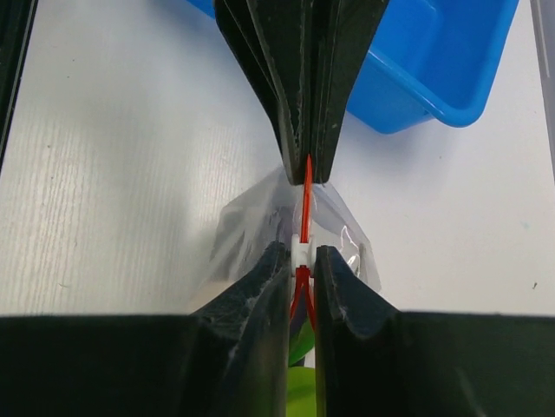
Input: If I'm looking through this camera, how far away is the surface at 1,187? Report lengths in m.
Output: around 0.331 m
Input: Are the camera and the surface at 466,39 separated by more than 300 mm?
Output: yes
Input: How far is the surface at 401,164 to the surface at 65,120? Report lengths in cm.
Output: around 36.5 cm
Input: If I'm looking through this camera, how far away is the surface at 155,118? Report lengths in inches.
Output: around 15.0 in
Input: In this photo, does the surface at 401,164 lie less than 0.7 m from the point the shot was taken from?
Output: yes
